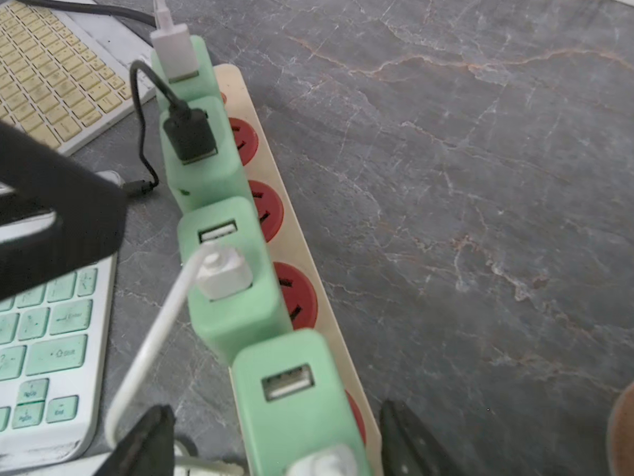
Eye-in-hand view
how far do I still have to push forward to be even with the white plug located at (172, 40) Roughly 9.3cm.
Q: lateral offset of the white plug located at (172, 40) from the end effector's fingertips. Left 4.3cm.
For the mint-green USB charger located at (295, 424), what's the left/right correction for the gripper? Right 0.4cm.
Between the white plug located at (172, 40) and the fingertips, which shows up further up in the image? The white plug located at (172, 40).
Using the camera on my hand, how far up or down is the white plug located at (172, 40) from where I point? Up 8.2cm.
